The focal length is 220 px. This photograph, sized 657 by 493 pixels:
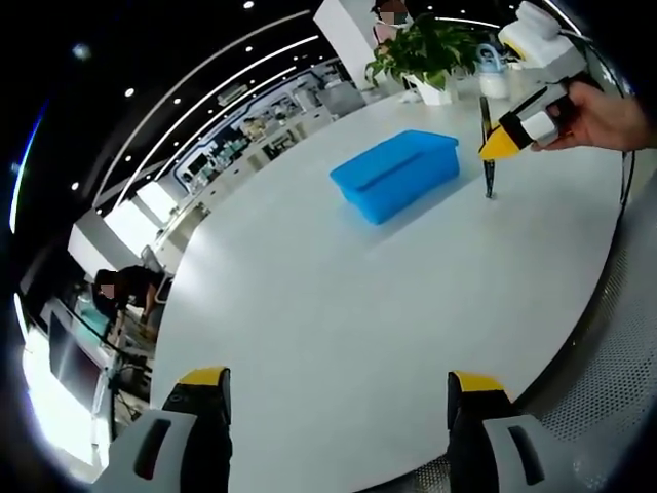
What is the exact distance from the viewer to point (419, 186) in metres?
0.252

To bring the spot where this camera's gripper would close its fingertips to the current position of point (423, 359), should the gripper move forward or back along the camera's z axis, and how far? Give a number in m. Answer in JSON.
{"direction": "forward", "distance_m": 0.034}

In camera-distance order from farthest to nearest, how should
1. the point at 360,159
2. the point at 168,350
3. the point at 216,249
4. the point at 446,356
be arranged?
the point at 216,249 > the point at 168,350 > the point at 360,159 > the point at 446,356

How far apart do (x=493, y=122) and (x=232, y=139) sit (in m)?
5.253

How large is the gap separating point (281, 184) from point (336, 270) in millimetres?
442

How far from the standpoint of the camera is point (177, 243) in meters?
2.335

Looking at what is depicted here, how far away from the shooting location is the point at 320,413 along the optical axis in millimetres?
157

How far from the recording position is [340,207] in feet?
1.120

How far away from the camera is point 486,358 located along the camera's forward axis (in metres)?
0.124

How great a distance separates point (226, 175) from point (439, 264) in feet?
8.441

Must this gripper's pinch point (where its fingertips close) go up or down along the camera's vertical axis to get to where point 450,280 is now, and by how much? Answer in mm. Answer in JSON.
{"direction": "up", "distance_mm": 45}

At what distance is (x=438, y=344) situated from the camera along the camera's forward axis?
15.1 cm

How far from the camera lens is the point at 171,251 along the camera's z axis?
228.1cm

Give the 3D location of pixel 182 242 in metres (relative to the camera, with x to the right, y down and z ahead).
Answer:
(-2.225, -0.329, 2.422)

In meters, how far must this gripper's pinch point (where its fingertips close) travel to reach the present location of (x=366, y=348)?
0.068

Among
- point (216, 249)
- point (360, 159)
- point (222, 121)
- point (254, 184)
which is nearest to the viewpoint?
point (360, 159)

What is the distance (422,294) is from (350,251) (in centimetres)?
11.1

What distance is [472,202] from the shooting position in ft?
0.716

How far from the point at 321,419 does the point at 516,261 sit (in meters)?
0.225

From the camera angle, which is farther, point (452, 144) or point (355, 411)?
point (452, 144)

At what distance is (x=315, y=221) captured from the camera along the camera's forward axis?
0.351m

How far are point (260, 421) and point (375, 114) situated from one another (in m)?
0.946

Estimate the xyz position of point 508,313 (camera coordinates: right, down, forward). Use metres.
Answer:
(0.135, 0.038, 0.133)

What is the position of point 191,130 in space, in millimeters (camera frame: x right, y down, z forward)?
(-3567, -3225, 3463)

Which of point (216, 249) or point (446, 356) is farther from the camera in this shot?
point (216, 249)

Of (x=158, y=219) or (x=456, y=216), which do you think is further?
(x=158, y=219)

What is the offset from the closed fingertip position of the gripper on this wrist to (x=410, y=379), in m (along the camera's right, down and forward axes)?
(0.050, 0.029, 0.029)
